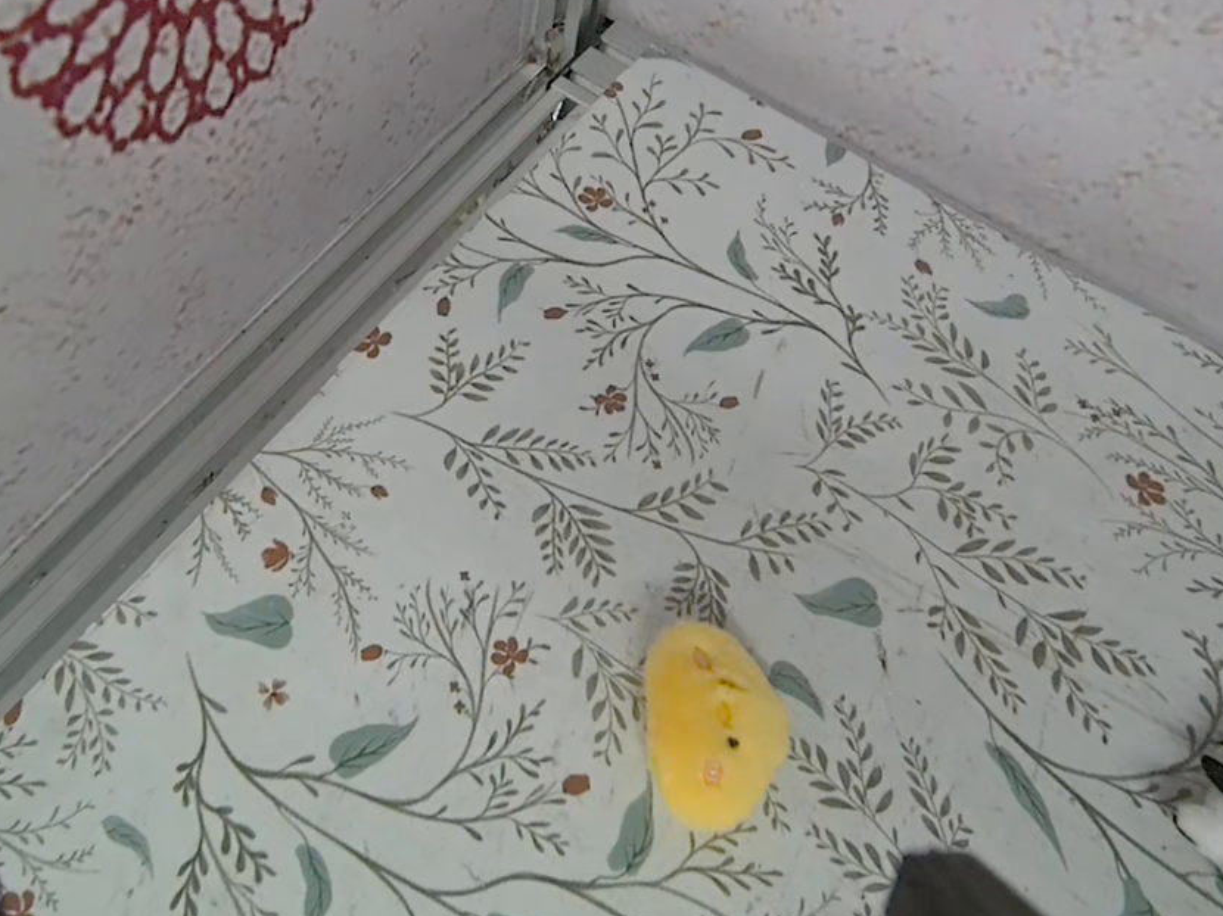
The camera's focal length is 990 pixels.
In reality, the small yellow toy at (715, 728) is 0.047 m wide.
The small yellow toy at (715, 728) sits 0.327 m from the camera.
